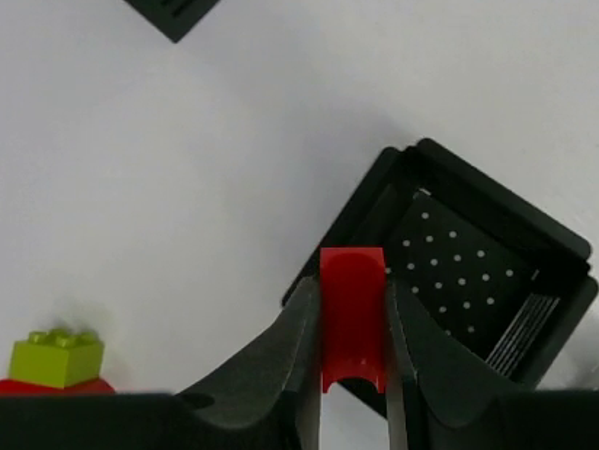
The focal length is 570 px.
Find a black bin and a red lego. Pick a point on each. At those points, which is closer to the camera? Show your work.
Black bin: at (470, 267), depth ≈ 29.2 cm
Red lego: at (355, 325), depth ≈ 13.8 cm
Comparison: 13.8 < 29.2
Answer: red lego
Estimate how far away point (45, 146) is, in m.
0.335
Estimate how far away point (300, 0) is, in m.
0.323
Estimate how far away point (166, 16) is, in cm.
30.8
